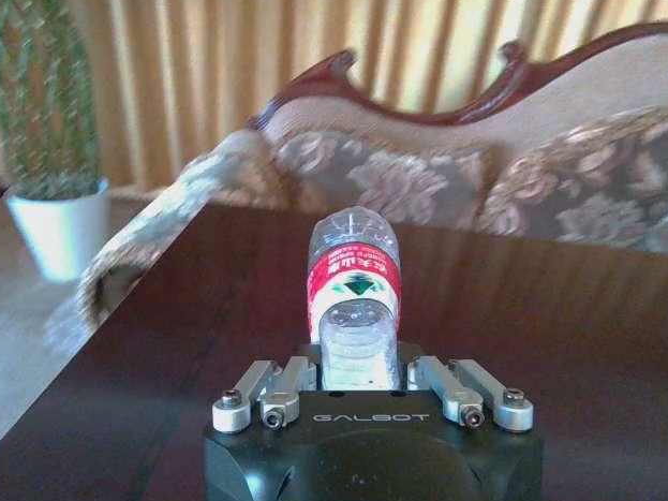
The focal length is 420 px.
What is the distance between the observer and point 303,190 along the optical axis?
1350 mm

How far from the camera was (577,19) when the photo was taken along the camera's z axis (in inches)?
72.28

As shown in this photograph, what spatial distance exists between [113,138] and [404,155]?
1.589m

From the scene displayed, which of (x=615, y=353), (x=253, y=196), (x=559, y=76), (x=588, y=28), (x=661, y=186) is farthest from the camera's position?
(x=588, y=28)

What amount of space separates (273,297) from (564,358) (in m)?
0.217

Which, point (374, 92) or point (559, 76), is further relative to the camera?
point (374, 92)

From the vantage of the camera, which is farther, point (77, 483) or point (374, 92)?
point (374, 92)

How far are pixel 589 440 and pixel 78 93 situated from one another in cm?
176.0

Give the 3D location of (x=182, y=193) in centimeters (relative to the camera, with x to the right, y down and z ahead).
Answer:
(-36.0, -13.6, 100.8)

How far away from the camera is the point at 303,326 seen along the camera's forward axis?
1.002 feet

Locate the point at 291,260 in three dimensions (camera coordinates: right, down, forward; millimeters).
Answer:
(-39, 9, 383)

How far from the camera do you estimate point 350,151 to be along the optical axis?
1345 millimetres

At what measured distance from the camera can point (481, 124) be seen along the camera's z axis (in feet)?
4.976

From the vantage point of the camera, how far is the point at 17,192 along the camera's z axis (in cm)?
153.1

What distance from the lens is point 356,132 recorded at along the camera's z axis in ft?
4.610

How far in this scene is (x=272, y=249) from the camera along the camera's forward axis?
397 mm

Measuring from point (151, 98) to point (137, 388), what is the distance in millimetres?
2128

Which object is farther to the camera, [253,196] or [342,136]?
[342,136]

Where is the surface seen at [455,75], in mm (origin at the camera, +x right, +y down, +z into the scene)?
(558, -806, 1945)

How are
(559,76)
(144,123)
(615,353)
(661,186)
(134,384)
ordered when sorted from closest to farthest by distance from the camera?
(134,384) → (615,353) → (661,186) → (559,76) → (144,123)

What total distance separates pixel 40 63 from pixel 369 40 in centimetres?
127.7

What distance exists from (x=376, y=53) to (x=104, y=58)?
127.5cm

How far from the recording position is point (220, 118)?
2.129 metres
